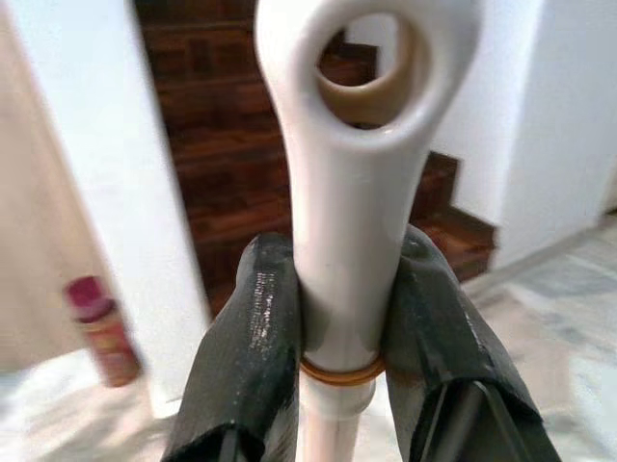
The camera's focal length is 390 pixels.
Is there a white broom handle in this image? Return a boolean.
true
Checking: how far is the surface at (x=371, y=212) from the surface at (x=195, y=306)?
~79.5 centimetres
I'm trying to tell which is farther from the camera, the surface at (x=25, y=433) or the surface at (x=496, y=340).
The farther one is the surface at (x=25, y=433).
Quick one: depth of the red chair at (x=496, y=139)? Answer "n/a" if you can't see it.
n/a
